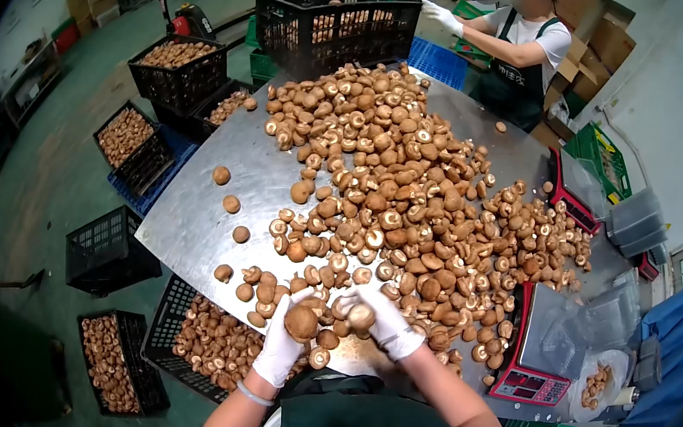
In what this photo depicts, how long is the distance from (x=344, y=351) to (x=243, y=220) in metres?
0.389

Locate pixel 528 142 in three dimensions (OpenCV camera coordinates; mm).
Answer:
(827, -318, 938)

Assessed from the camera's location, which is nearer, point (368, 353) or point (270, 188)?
point (368, 353)

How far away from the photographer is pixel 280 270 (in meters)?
0.592

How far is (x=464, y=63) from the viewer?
2.565m

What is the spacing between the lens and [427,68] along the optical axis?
2256 mm

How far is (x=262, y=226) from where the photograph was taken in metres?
0.627

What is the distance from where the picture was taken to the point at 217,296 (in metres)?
0.538

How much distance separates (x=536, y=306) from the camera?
0.497 m

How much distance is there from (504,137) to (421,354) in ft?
3.091

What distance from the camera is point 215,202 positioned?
0.638m

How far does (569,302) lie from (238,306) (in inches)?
33.08

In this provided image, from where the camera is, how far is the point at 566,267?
2.288 feet

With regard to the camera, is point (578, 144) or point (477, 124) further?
point (578, 144)

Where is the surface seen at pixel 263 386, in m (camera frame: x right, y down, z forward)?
(-0.130, 0.276, 0.347)

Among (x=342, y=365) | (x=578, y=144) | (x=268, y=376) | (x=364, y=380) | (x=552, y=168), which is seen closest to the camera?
(x=268, y=376)

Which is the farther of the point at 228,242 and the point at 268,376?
the point at 228,242

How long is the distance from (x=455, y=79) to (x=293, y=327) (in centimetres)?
279.6

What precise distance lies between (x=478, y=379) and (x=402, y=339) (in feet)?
1.160

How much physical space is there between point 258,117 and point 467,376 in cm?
94.3

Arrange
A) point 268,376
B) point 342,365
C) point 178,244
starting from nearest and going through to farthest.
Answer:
point 268,376, point 342,365, point 178,244

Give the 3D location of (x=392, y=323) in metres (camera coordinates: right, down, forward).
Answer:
(0.081, 0.179, 0.402)

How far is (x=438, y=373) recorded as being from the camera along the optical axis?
0.345 m
